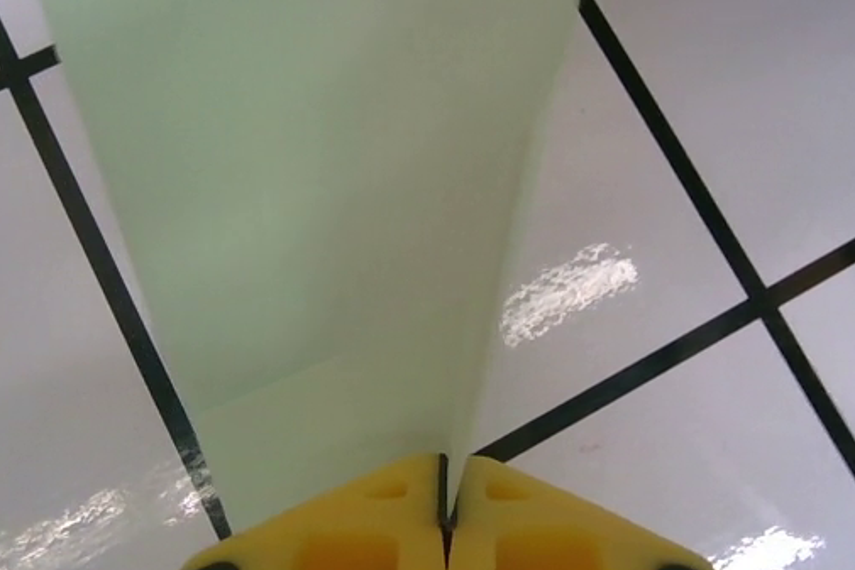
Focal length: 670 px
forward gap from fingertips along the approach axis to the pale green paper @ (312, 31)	60 millimetres.
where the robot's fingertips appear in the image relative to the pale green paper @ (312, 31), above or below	Below.
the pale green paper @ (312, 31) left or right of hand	Left.
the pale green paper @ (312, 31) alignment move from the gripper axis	Left by 25 millimetres; up by 53 millimetres.
